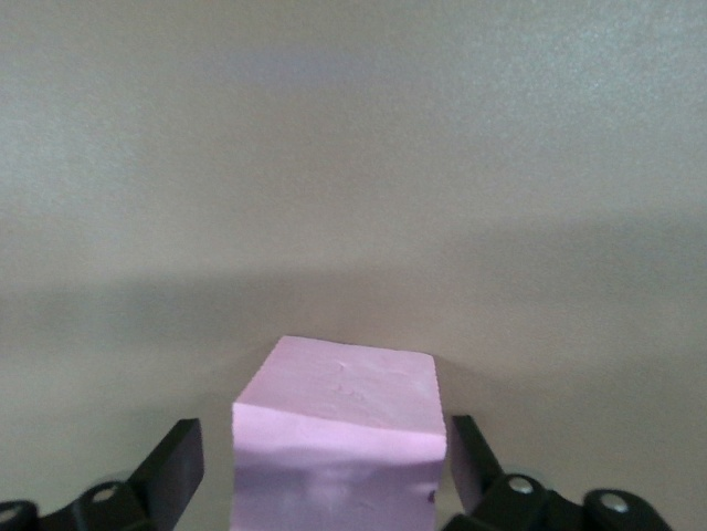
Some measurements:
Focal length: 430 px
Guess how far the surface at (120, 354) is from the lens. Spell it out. nineteen centimetres
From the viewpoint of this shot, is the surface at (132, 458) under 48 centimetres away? yep
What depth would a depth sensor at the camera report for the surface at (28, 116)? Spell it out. eighteen centimetres
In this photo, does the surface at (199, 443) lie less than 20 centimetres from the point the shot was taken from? yep
